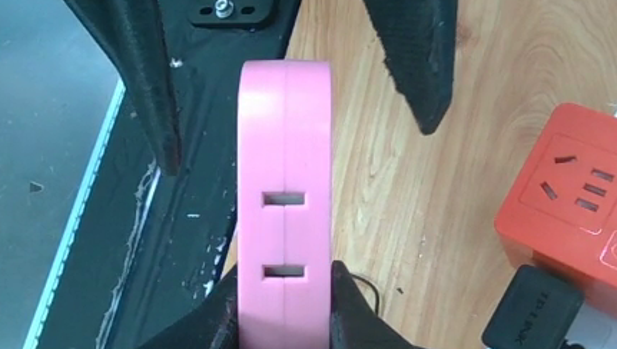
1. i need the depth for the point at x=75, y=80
It's roughly 48.5 cm from the lens.
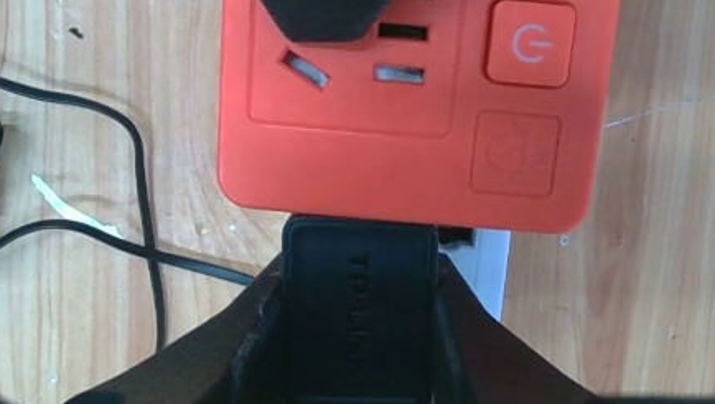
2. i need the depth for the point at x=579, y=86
It's roughly 10.1 cm from the lens.
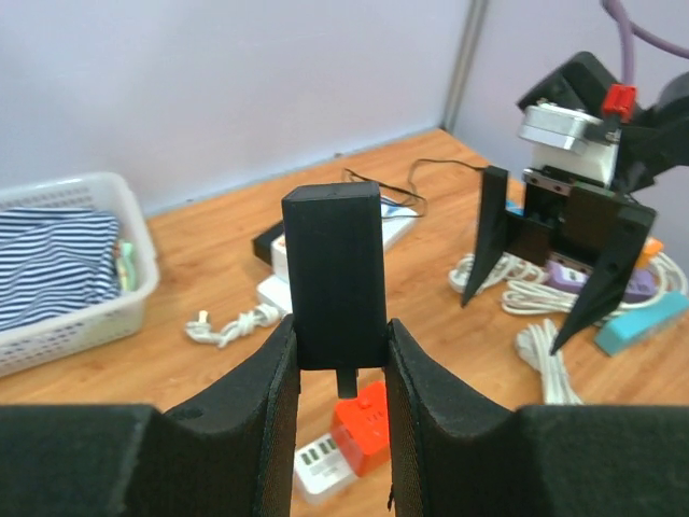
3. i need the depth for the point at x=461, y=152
It's roughly 100.6 cm from the lens.
